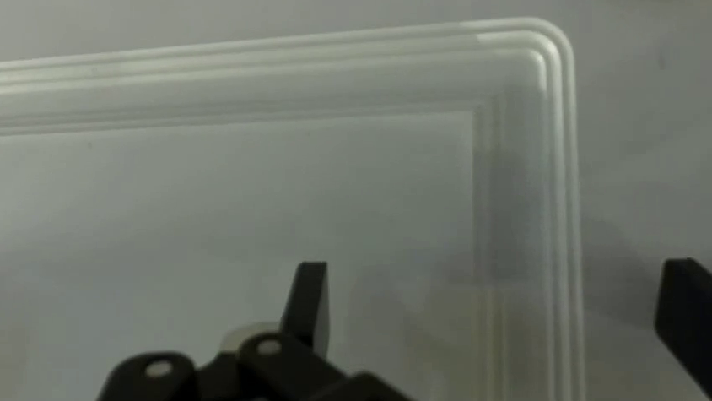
Along the viewing direction, how far away is point (360, 181)? In mm, please. Format: JSON
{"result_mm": 195}
what depth is the recessed panel at (199, 262) at
In mm, please. Format: JSON
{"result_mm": 202}
I want to know how far point (609, 53) is from the camera. In mm, please. Format: JSON
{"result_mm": 180}
Point (502, 110) closer than 90 millimetres to the lens? Format: JSON
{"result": false}
the depth at point (147, 305)? In mm, please. Format: JSON
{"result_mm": 203}
